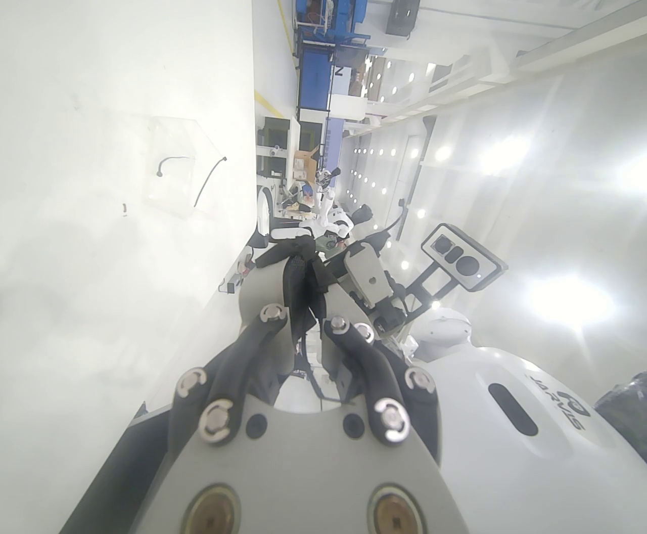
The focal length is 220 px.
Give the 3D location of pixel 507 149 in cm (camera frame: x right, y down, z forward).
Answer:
(325.1, -191.3, 373.1)

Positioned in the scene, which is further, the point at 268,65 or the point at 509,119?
the point at 509,119

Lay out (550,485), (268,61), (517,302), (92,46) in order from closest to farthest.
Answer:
1. (92,46)
2. (550,485)
3. (268,61)
4. (517,302)

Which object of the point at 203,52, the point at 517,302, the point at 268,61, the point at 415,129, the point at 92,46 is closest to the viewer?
the point at 92,46

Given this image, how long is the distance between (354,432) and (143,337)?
278mm

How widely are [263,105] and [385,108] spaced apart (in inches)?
166.48

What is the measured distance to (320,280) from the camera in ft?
0.415

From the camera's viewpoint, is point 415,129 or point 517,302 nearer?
point 517,302

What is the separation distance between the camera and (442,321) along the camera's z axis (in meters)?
0.532

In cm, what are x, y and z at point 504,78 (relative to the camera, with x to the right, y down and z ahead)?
(312.6, -301.9, 364.2)

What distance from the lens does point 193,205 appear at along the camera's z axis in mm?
333

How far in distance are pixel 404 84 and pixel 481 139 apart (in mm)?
2507

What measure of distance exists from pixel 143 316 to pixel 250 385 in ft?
0.790

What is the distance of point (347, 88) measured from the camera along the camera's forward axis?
5.095 meters

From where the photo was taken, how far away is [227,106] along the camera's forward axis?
428 millimetres

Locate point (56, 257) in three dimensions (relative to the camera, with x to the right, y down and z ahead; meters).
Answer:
(-0.178, -0.005, 0.158)

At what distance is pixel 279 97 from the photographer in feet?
11.714

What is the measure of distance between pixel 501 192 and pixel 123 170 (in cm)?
505.6

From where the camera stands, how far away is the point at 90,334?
7.44 inches

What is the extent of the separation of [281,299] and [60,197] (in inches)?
6.99

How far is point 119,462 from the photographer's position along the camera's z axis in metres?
0.421

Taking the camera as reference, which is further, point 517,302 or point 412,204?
point 412,204

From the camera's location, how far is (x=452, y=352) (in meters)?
0.498
